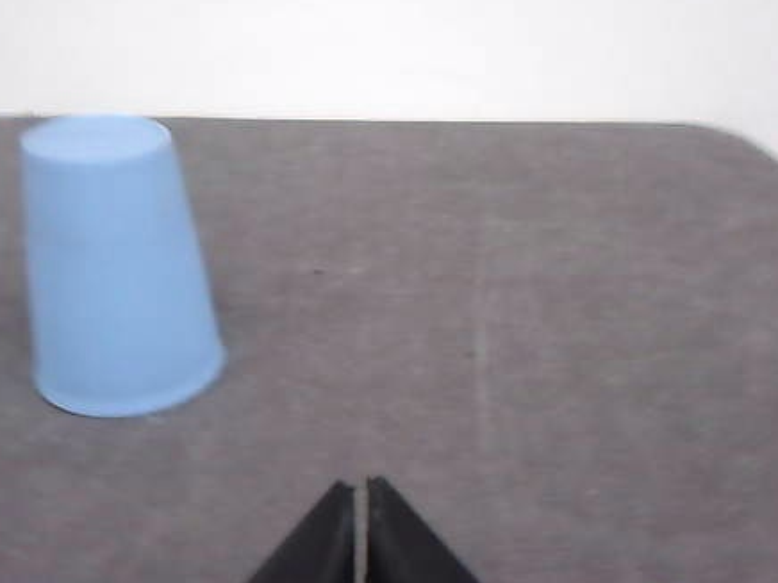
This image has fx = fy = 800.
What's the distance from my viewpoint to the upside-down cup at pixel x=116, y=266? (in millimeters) ~318 millimeters
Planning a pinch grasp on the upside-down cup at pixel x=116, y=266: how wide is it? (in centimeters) ~7.0 centimeters
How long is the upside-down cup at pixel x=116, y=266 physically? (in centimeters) ~12.4 centimeters
